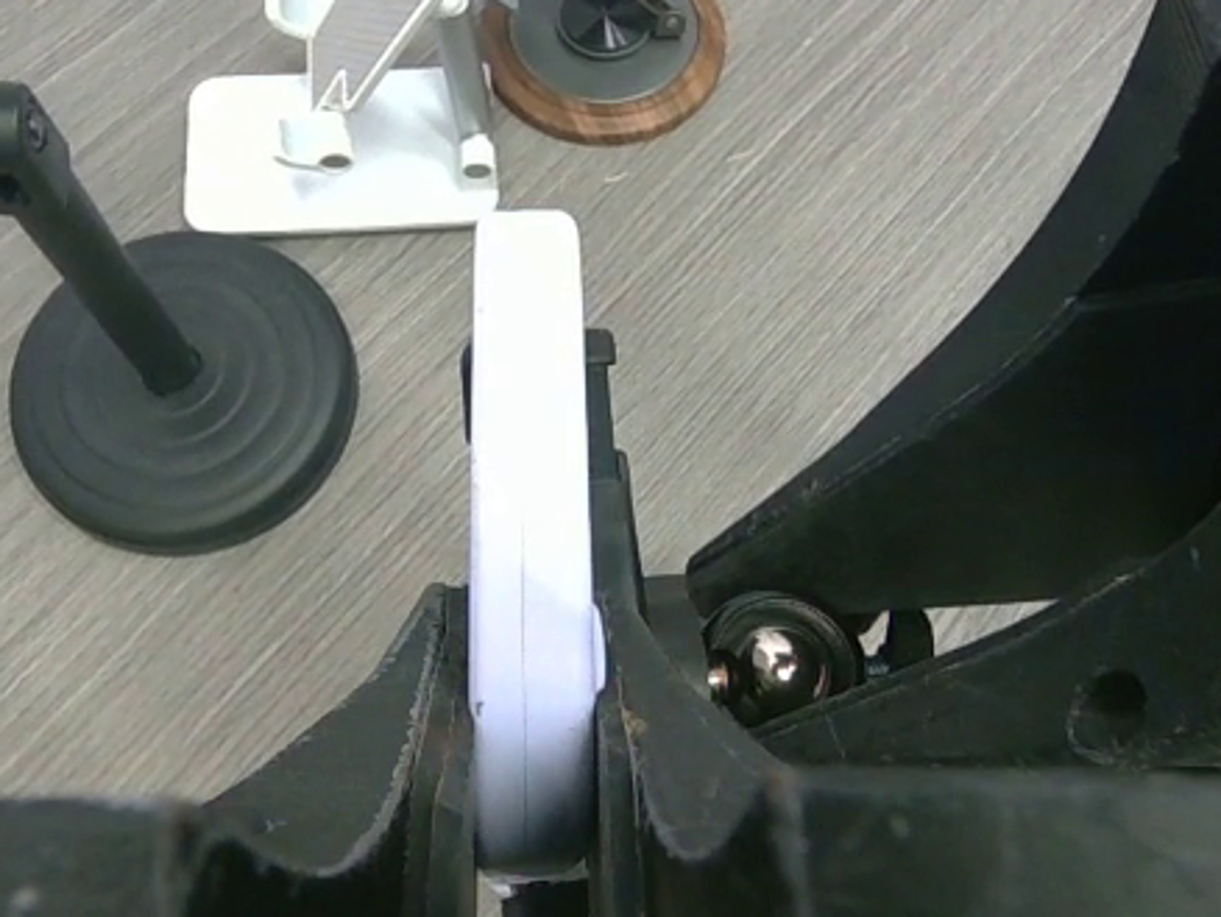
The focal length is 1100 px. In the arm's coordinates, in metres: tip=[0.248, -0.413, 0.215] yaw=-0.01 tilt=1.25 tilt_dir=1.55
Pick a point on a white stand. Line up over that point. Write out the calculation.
White stand: pixel (533, 617)
Where the gripper would land: (532, 616)
Error right in the image ≈ 0.000 m
Error up in the image ≈ -0.011 m
Image right, in the arm's axes = (cos(yaw), sin(yaw)) = (cos(-0.01), sin(-0.01)) = (1.000, -0.010)
Image up, in the arm's axes = (-sin(yaw), cos(yaw)) = (0.010, 1.000)
Move = error right · image right + error up · image up = 0.000 · (1.000, -0.010) + (-0.011) · (0.010, 1.000) = (0.000, -0.011) m
Goal = tip + move = (0.248, -0.413) + (0.000, -0.011) = (0.248, -0.424) m
Distance to move = √(0.000² + (-0.011)²) = 0.011 m
Already lined up (within 0.02 m)? 0.011 < 0.02, so yes
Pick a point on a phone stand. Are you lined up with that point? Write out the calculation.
Phone stand: pixel (347, 143)
Where the gripper would land: (532, 616)
Error right in the image ≈ -0.056 m
Error up in the image ≈ 0.186 m
Image right, in the arm's axes = (cos(yaw), sin(yaw)) = (cos(-0.01), sin(-0.01)) = (1.000, -0.010)
Image up, in the arm's axes = (-sin(yaw), cos(yaw)) = (0.010, 1.000)
Move = error right · image right + error up · image up = -0.056 · (1.000, -0.010) + 0.186 · (0.010, 1.000) = (-0.054, 0.187) m
Goal = tip + move = (0.248, -0.413) + (-0.054, 0.187) = (0.194, -0.226) m
Distance to move = √((-0.054)² + 0.187²) = 0.195 m
Lined up (within 0.02 m)? 0.195 ≥ 0.02, so no
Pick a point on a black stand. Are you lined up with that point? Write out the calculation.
Black stand: pixel (185, 372)
Where the gripper would land: (532, 616)
Error right in the image ≈ -0.106 m
Error up in the image ≈ 0.120 m
Image right, in the arm's axes = (cos(yaw), sin(yaw)) = (cos(-0.01), sin(-0.01)) = (1.000, -0.010)
Image up, in the arm's axes = (-sin(yaw), cos(yaw)) = (0.010, 1.000)
Move = error right · image right + error up · image up = -0.106 · (1.000, -0.010) + 0.120 · (0.010, 1.000) = (-0.105, 0.121) m
Goal = tip + move = (0.248, -0.413) + (-0.105, 0.121) = (0.143, -0.292) m
Distance to move = √((-0.105)² + 0.121²) = 0.160 m
Lined up (within 0.02 m)? 0.160 ≥ 0.02, so no
